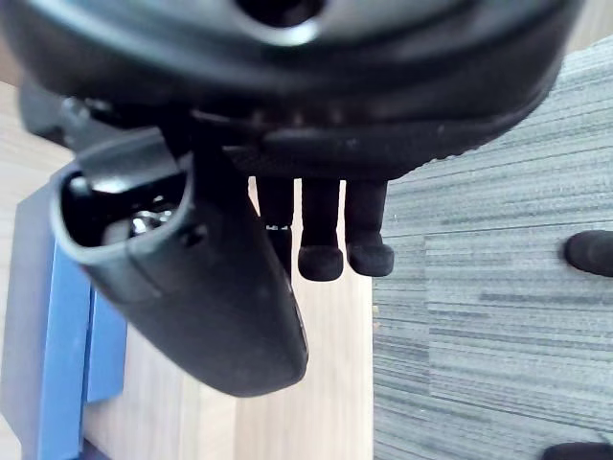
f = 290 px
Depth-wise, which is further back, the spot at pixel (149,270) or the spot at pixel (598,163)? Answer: the spot at pixel (598,163)
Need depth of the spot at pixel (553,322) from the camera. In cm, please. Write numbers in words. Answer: forty-eight centimetres
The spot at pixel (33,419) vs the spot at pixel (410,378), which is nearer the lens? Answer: the spot at pixel (33,419)
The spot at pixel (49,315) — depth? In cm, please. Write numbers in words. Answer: thirty-one centimetres
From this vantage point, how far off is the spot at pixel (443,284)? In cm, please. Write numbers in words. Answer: fifty-eight centimetres
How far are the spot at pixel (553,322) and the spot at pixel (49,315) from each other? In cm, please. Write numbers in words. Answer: seventy-one centimetres
